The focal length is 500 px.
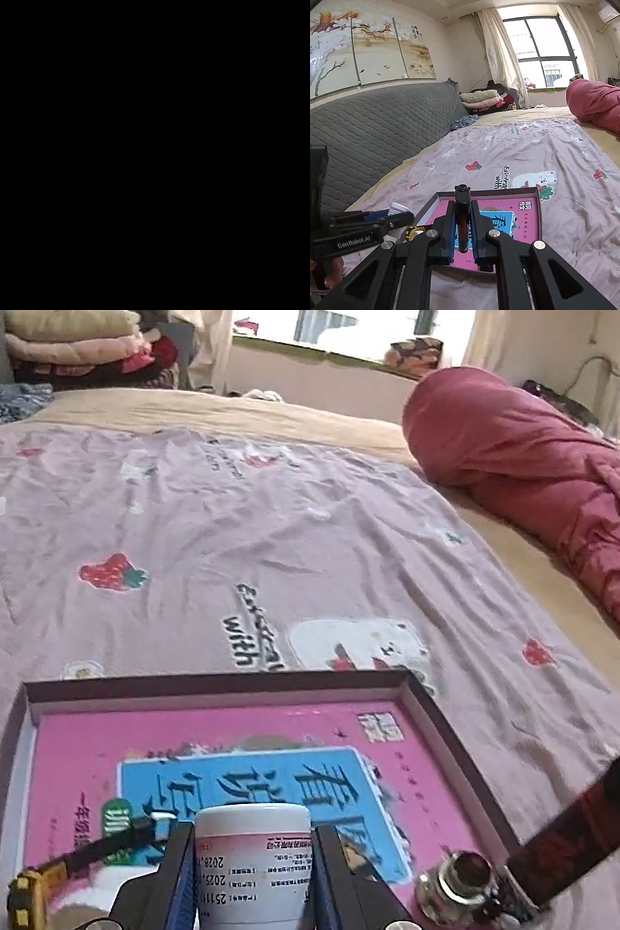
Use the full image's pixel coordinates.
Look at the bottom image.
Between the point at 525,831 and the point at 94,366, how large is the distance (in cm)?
185.3

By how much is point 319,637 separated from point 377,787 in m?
0.186

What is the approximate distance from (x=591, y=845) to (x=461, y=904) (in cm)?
13.1

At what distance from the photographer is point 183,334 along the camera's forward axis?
216.7 cm

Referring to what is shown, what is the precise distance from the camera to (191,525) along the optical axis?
0.607 meters

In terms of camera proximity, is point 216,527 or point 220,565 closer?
point 220,565

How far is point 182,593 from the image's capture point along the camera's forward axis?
0.490m

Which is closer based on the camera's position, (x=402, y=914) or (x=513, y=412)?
(x=402, y=914)

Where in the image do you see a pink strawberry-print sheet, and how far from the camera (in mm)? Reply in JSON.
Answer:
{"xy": [25, 608], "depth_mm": 415}

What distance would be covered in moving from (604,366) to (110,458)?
351.1 cm

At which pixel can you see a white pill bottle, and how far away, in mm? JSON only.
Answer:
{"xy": [254, 886], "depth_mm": 90}

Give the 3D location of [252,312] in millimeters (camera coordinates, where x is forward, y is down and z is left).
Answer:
(2954, -2156, 326)

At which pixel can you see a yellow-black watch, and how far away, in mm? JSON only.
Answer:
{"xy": [43, 886], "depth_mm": 187}

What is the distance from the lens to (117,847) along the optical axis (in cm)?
23.1

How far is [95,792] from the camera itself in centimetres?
27.2

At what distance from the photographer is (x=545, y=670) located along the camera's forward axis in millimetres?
511

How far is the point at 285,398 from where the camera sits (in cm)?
272.4

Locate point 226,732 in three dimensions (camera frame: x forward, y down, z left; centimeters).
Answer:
(34.0, 7.8, 5.9)

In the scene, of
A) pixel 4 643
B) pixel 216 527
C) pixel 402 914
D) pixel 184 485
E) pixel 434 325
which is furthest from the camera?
pixel 434 325

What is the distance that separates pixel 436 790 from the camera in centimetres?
32.9

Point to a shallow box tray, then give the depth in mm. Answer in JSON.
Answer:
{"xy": [219, 686], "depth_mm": 355}
